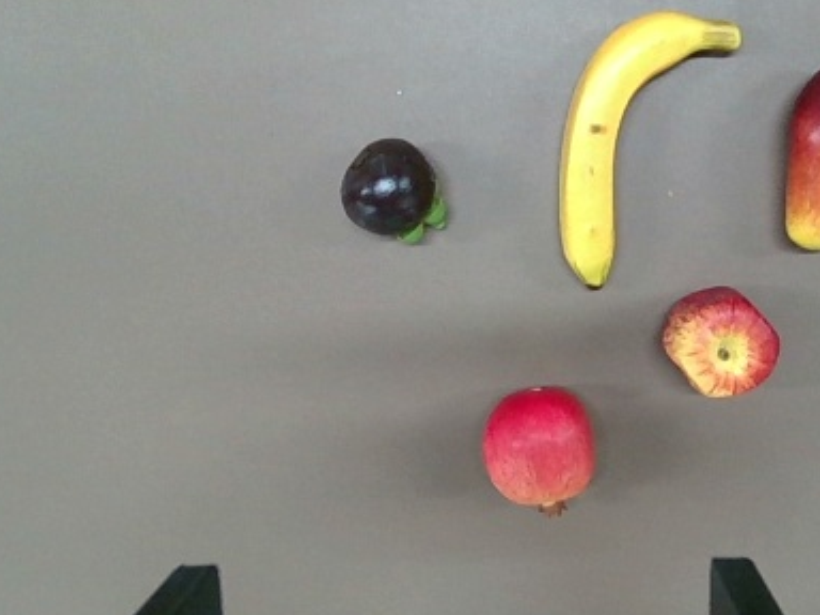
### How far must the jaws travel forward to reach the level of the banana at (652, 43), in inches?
About 14.4 inches.

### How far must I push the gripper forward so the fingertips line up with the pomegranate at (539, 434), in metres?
About 0.358 metres.

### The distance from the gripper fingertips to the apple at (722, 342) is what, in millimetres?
About 376 millimetres.

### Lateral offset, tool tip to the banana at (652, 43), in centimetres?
Right by 9.0 centimetres.

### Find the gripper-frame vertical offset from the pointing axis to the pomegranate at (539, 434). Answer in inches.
Down by 3.0 inches.

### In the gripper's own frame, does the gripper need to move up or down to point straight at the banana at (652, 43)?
Up.

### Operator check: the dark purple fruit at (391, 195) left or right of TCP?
Left.

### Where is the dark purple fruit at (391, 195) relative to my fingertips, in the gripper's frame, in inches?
Left by 2.8 inches; up by 3.0 inches; forward by 14.2 inches.

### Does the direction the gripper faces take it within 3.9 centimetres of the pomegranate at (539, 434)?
No.

